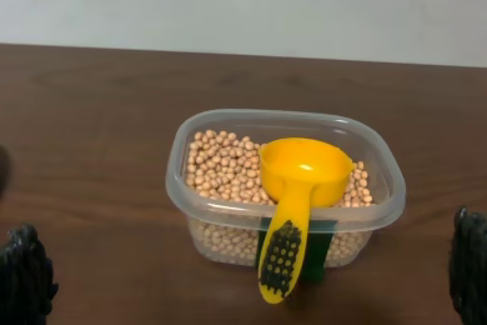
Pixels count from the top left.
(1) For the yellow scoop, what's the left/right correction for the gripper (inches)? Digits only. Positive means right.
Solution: +2.0
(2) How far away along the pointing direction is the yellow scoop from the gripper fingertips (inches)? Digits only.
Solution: 7.4
